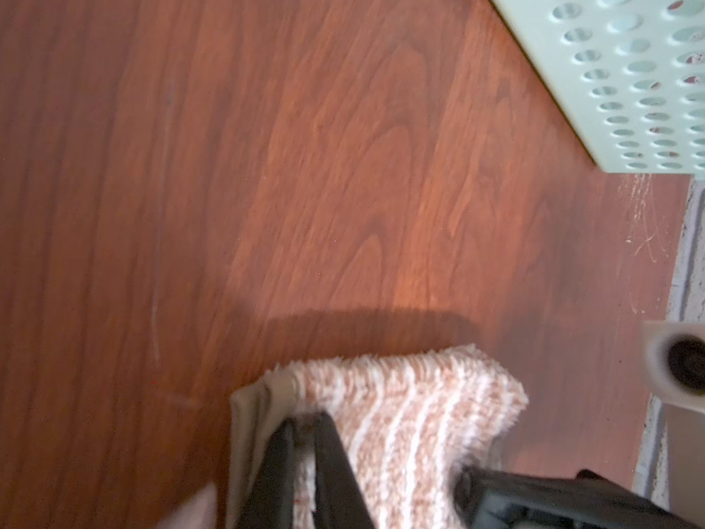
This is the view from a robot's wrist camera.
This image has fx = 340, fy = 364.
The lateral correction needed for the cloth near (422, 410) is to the right.
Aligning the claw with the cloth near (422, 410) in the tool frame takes 0.041 meters right and 0.022 meters down.
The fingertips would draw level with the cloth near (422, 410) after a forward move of 0.020 meters.
